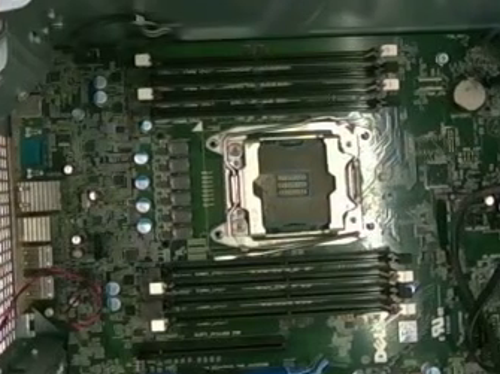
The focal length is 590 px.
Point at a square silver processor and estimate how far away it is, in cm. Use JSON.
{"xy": [291, 178], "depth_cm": 35.9}
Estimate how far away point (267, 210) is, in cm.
35.8
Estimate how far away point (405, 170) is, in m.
0.36
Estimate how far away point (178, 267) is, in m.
0.36
